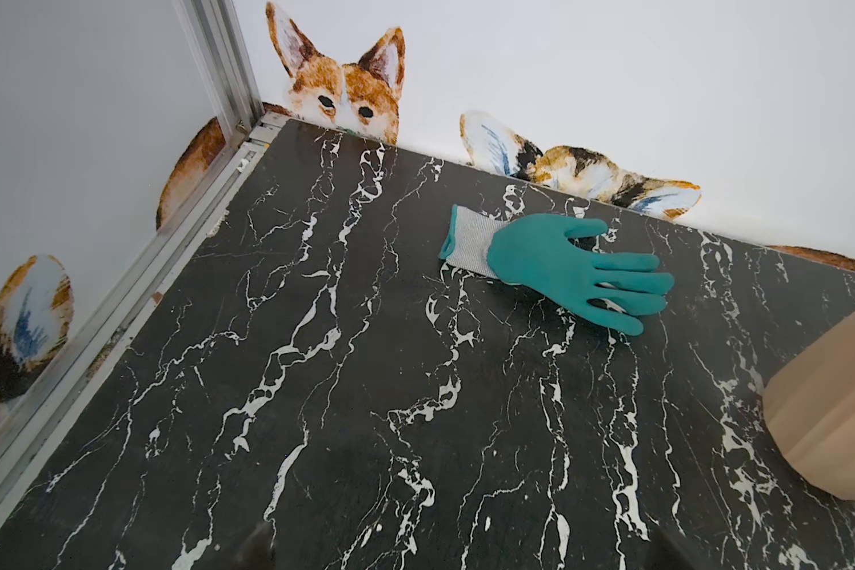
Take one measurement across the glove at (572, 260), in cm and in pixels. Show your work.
Physical size ≈ 21.7 cm
Endpoints: (452, 212), (664, 298)
Apparent size = sqrt((664 - 452)^2 + (298 - 212)^2) = 229 px
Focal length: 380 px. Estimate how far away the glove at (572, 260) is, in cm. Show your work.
Distance = focal length * physical size / apparent size = 380 * 21.7 / 229 = 36.0 cm
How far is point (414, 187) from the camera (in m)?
0.418
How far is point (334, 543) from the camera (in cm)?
24.8
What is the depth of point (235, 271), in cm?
33.4
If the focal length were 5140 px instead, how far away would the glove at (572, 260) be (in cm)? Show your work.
Distance = focal length * physical size / apparent size = 5140 * 21.7 / 229 = 487.1 cm
